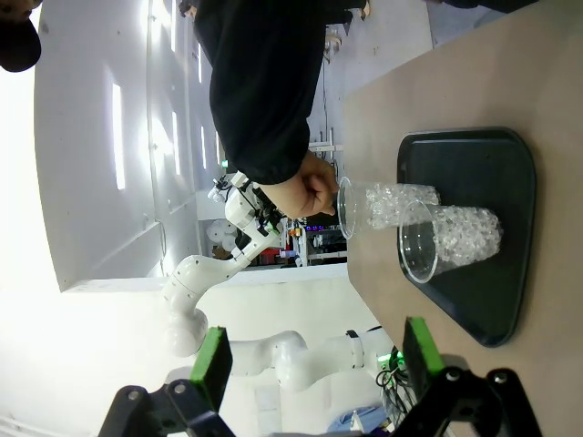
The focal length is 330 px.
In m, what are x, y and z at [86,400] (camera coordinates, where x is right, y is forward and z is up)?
(-0.835, 1.081, -0.716)

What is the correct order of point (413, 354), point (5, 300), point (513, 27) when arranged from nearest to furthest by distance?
1. point (413, 354)
2. point (513, 27)
3. point (5, 300)

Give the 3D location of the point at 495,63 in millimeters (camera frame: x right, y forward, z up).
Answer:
(254, 310, 201)

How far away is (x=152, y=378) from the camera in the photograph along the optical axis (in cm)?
108.2

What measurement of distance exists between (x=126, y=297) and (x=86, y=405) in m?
0.575

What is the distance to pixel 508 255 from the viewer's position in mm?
322

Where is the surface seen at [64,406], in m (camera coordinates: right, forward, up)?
(-0.978, 1.079, -0.784)

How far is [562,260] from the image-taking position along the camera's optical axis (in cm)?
24.5

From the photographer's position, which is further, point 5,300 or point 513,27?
point 5,300

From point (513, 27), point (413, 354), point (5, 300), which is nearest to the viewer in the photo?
point (413, 354)

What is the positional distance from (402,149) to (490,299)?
0.999 ft

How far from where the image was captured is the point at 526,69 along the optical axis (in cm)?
26.0

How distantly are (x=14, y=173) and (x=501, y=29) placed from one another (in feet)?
5.608

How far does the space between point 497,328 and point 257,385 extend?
0.841 metres

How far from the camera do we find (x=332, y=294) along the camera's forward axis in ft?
3.604

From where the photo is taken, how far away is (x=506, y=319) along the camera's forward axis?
324 millimetres

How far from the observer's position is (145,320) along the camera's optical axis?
1.075m

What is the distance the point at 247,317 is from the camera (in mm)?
1086

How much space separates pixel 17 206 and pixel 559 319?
5.629ft

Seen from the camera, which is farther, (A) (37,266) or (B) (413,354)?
(A) (37,266)

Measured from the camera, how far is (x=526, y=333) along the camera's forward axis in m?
0.296

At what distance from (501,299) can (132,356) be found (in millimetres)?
1177

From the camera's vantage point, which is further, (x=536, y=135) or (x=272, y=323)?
(x=272, y=323)
